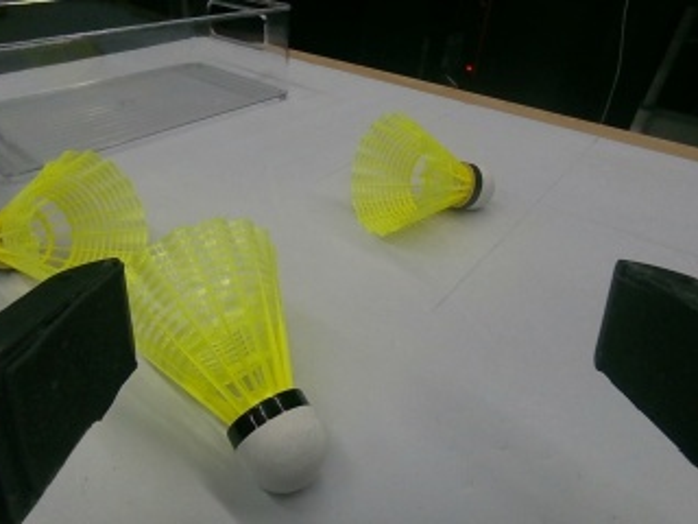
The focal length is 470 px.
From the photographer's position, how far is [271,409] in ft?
0.442

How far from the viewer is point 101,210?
0.682ft

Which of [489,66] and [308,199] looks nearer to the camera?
[308,199]

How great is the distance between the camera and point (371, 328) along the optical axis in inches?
8.04

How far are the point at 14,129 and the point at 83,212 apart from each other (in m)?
0.120

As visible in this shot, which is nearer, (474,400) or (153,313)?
(153,313)

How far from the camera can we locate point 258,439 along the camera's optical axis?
0.430 ft

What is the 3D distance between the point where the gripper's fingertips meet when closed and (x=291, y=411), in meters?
0.046

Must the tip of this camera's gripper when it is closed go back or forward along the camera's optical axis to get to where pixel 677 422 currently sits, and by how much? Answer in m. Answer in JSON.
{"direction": "back", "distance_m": 0.036}

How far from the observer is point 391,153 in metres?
0.262

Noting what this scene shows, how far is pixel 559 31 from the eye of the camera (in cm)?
149.0

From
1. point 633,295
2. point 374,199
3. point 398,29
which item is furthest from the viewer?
point 398,29

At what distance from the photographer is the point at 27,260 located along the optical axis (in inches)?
7.40

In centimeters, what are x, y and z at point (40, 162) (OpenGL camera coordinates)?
(-19.8, 6.4, -29.2)

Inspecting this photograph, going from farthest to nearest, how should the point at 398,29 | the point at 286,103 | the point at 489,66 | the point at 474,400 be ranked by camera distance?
the point at 489,66 > the point at 398,29 > the point at 286,103 > the point at 474,400

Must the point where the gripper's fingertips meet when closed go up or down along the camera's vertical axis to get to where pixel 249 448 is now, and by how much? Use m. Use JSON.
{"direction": "down", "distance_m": 0.044}

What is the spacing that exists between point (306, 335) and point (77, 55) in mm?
227

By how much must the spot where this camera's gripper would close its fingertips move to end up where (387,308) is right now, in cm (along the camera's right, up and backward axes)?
(1.4, -1.2, -10.2)

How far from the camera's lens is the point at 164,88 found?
0.338m

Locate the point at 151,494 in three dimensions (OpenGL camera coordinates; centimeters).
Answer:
(-6.0, -7.0, -13.9)

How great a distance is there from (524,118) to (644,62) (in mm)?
1194

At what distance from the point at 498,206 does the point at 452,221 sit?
0.038m

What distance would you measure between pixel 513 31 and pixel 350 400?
1.744m

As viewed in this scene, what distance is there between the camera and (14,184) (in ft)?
0.911

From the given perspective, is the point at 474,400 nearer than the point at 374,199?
Yes

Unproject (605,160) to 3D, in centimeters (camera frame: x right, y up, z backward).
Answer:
(19.2, 7.6, -36.6)

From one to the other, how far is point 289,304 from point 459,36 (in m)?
1.800
